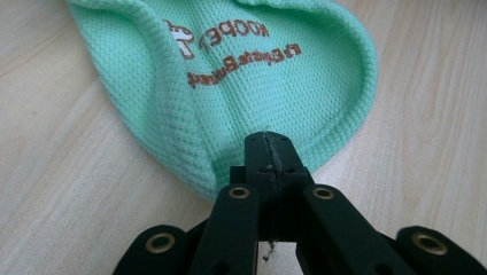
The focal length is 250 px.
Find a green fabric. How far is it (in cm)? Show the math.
Location: (265, 68)
Endpoints: (111, 99), (372, 99)
Apparent size = 372 - 111 = 261 px
Actual size ≈ 11.5 cm
Distance = focal length * actual size / apparent size = 250 * 11.5 / 261 = 11.0 cm
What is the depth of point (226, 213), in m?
0.062
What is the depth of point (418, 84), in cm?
15.0
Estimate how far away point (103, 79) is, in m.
0.102
